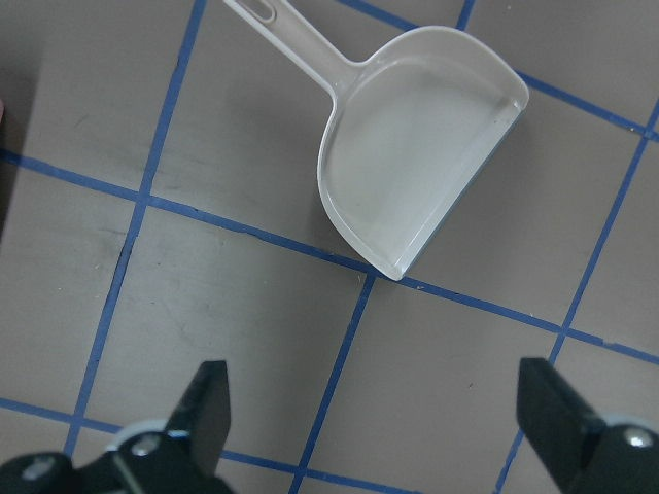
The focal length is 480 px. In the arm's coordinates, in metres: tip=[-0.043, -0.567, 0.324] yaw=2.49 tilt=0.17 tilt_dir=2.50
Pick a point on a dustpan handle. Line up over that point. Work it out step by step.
Dustpan handle: pixel (275, 20)
Going straight down, the gripper lands at: (299, 218)
Error right in the image: about -0.018 m
Error up in the image: about 0.176 m
Image right, in the arm's axes = (cos(yaw), sin(yaw)) = (cos(2.49), sin(2.49)) = (-0.795, 0.606)
Image up, in the arm's axes = (-sin(yaw), cos(yaw)) = (-0.606, -0.795)
Move = error right * image right + error up * image up = -0.018 * (-0.795, 0.606) + 0.176 * (-0.606, -0.795) = (-0.092, -0.151) m
New position = tip + move = (-0.043, -0.567) + (-0.092, -0.151) = (-0.135, -0.718) m
Distance to move = sqrt((-0.092)^2 + (-0.151)^2) = 0.177 m
Lined up before the move (within 0.02 m)? 0.177 >= 0.02, so no
